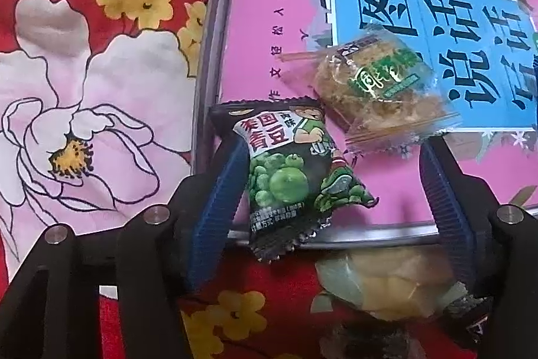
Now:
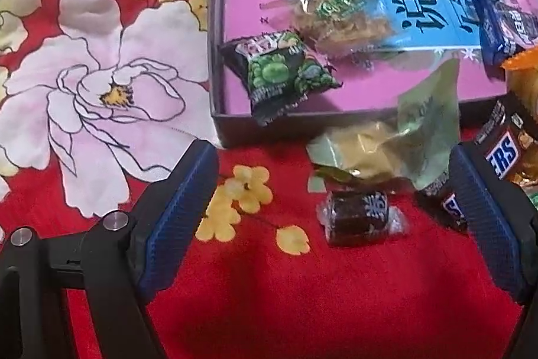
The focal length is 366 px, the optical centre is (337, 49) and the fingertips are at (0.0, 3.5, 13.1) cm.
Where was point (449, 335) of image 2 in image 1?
out of view
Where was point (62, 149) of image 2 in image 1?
[2, 222]
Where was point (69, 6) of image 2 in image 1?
[27, 16]
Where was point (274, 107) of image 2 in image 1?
[282, 236]
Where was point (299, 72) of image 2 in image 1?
[322, 187]
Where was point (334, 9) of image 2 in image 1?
[375, 84]
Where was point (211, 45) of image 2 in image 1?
[200, 104]
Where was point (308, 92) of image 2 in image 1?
[331, 212]
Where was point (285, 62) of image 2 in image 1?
[303, 169]
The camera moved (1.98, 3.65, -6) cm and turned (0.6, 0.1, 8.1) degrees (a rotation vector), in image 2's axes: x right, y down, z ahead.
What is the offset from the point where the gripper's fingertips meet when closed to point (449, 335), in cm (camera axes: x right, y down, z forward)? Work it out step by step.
Same point in image 1: out of view, so can't triangulate
Depth by eye ≈ 14.1 cm
Right of the camera ≈ 5.8 cm
Down from the camera ≈ 15.0 cm
Offset = (right, down, depth) - fingertips = (5.8, 15.0, 14.1) - (0.0, 3.5, 13.1) = (5.8, 11.5, 1.0) cm
If I closed now, would that point be between the fingertips? no
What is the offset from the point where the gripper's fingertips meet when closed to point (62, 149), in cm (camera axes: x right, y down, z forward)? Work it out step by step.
Same point in image 1: (2, 222)
Lens distortion: too large to triangulate
Depth by eye ≈ 14.5 cm
Right of the camera ≈ -14.3 cm
Down from the camera ≈ 5.2 cm
Offset = (right, down, depth) - fingertips = (-14.3, 5.2, 14.5) - (0.0, 3.5, 13.1) = (-14.3, 1.7, 1.4) cm
If I closed now, would that point be between the fingertips? no
